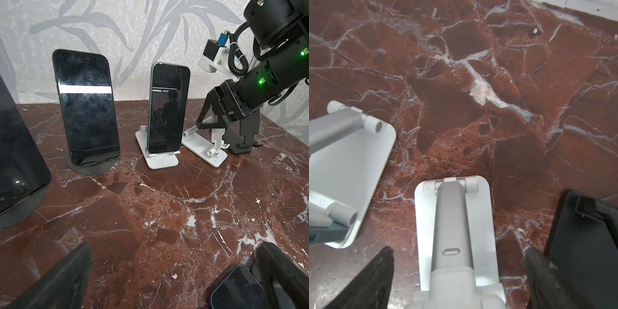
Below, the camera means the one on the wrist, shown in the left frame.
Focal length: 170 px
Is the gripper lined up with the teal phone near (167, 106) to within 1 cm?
No.
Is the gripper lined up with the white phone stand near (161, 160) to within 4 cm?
No.
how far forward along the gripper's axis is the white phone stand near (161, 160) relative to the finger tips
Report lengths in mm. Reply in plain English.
The approach depth from the fingertips to the white phone stand near (161, 160) is about 239 mm.
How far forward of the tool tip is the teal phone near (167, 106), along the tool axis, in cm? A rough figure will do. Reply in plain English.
The teal phone near (167, 106) lies ahead of the gripper tips, along the gripper axis, by 24 cm.
